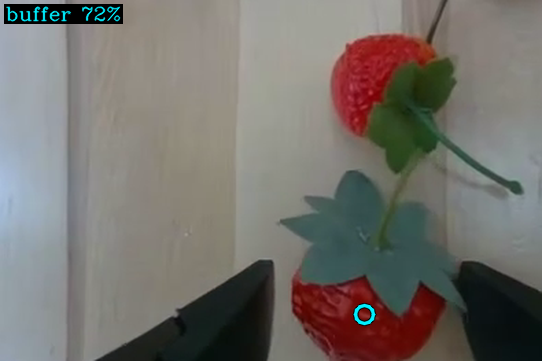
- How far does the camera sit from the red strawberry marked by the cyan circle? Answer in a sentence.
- From the lens, the red strawberry marked by the cyan circle is about 8.5 centimeters away.
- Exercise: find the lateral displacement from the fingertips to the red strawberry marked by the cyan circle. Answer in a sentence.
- In the left-right direction, the red strawberry marked by the cyan circle is displaced from the claw by 0.3 centimeters left.
